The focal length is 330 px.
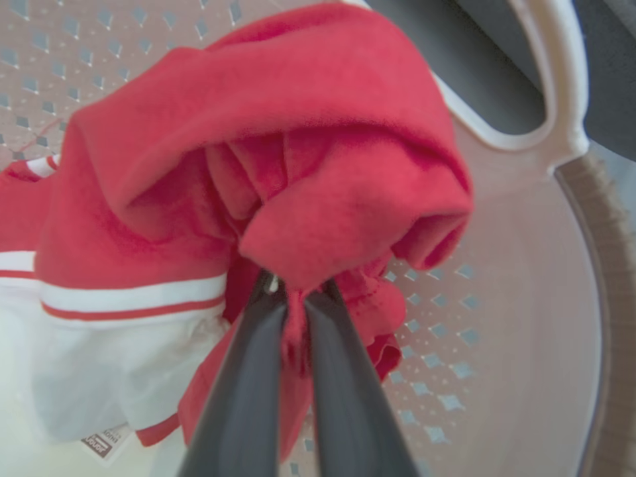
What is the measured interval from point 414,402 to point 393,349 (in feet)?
0.086

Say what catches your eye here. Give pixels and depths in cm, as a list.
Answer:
- small printed label (101, 443): 16.5 cm

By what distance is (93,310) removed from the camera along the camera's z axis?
0.103 meters

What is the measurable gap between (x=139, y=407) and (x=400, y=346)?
0.118 metres

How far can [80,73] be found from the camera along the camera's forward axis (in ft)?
0.410

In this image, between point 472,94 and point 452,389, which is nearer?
point 452,389

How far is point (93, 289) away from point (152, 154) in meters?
0.059

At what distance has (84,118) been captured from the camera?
8.2cm

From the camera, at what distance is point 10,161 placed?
13.6 centimetres

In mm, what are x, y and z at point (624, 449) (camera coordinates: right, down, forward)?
(74, 51, 77)

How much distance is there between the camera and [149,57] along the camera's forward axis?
13.2 centimetres

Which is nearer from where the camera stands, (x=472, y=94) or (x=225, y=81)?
(x=225, y=81)

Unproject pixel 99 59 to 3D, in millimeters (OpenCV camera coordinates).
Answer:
(-89, -73, 123)

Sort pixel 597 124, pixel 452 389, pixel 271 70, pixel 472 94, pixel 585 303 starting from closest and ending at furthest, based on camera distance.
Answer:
pixel 271 70 → pixel 585 303 → pixel 452 389 → pixel 597 124 → pixel 472 94

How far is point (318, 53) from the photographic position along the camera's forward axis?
6.4 cm

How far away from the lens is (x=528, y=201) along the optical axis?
10.0cm

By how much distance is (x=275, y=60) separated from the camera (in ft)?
0.211

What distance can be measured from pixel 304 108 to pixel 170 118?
0.033 metres
